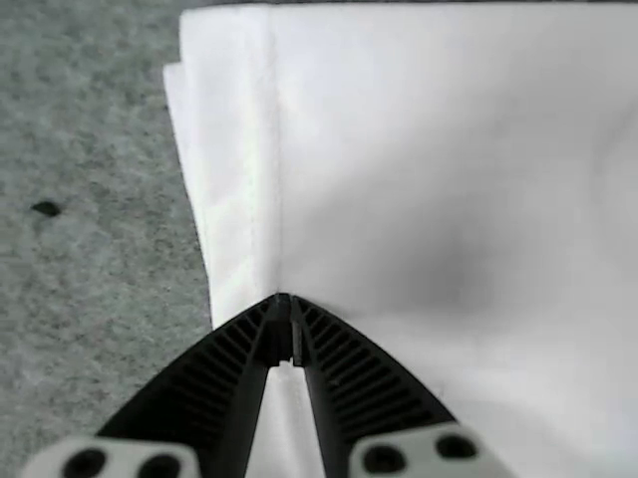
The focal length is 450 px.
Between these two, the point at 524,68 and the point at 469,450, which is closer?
the point at 469,450

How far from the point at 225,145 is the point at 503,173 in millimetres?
72

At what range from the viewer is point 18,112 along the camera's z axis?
11.1 centimetres

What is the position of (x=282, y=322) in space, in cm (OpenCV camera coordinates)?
(-0.6, 2.3, 11.8)

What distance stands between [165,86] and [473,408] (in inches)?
5.10

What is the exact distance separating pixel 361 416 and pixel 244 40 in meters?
0.09

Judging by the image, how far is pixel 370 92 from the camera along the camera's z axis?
0.11 metres

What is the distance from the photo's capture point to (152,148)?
11.5cm

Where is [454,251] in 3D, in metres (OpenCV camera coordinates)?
(0.041, 0.005, 0.126)

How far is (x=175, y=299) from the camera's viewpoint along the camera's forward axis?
0.432 ft

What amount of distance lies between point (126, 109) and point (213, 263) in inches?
1.80

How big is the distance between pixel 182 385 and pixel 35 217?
67mm

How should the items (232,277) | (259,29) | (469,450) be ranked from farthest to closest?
(232,277) > (259,29) > (469,450)

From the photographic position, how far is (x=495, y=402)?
144 mm

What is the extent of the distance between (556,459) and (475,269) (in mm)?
80

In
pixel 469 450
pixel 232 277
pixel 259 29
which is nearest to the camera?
pixel 469 450

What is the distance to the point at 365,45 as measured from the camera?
0.10 meters

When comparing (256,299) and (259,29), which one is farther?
(256,299)

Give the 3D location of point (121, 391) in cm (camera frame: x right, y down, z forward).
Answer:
(-5.9, 5.0, 14.5)

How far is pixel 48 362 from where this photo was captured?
0.14 metres

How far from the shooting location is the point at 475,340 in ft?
0.45

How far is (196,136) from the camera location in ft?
0.37
